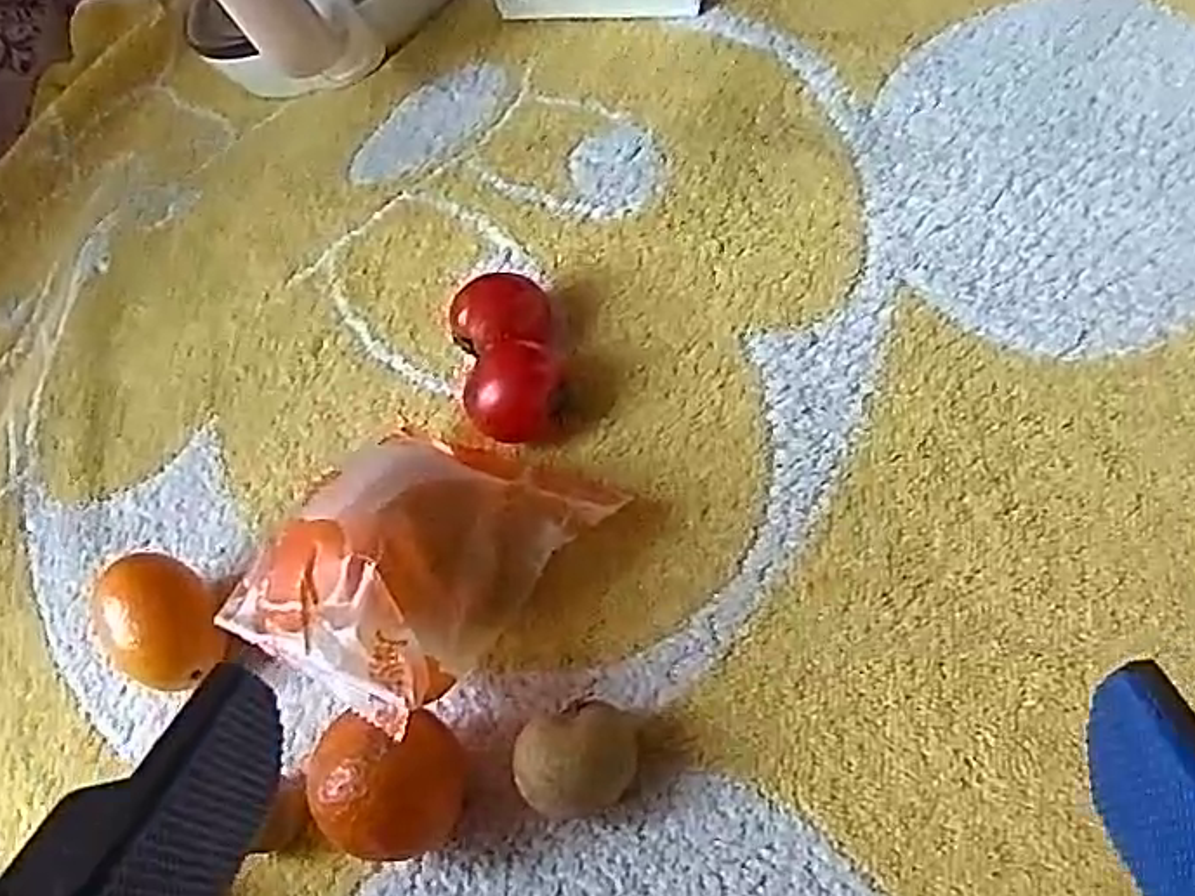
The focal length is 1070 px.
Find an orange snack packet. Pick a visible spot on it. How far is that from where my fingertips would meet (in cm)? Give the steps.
Where the fingertips would meet: pixel (682, 677), depth ≈ 12.9 cm
Orange snack packet: pixel (421, 544), depth ≈ 23.9 cm
Forward = object depth - fingertip depth = 23.9 - 12.9 = 11.0 cm
Right of the fingertips ≈ -5.9 cm
Down from the fingertips ≈ 0.0 cm
Distance = √(forward² + right² + down²) = √(11.0² + (-5.9)² + 0.0²) = 12.5 cm
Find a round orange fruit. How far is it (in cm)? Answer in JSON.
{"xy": [382, 794], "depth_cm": 21.8}
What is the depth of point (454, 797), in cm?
22.6
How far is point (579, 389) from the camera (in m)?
0.306
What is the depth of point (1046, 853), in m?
0.200
